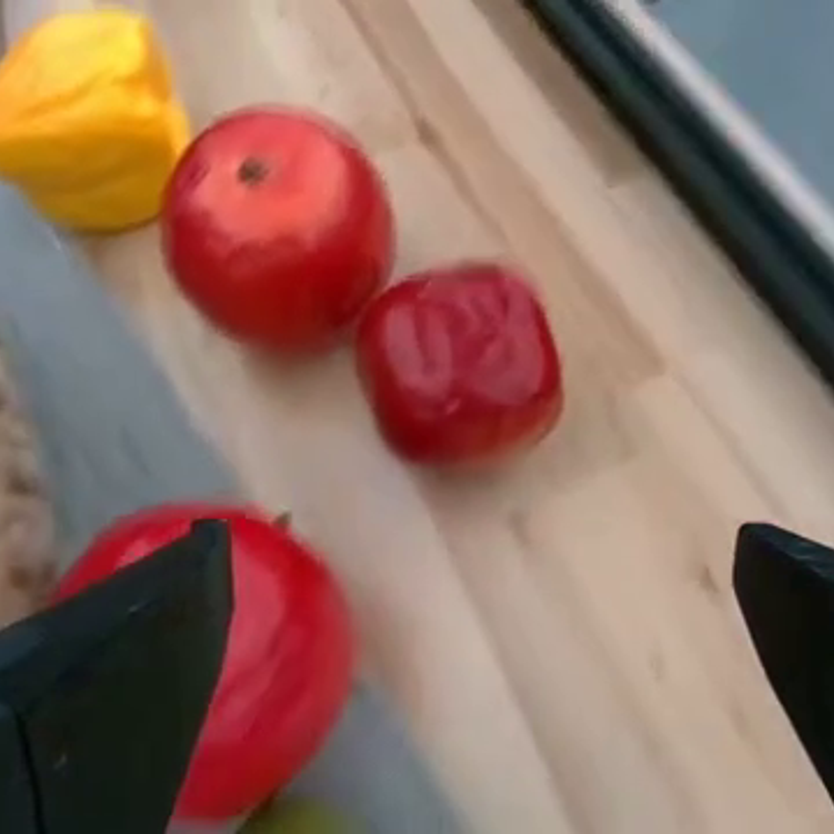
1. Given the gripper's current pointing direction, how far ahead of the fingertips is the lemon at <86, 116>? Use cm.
20.4 cm
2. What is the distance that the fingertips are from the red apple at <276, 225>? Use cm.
15.0 cm
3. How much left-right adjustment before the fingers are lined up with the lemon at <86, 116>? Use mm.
138 mm left
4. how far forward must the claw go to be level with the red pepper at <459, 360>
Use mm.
111 mm
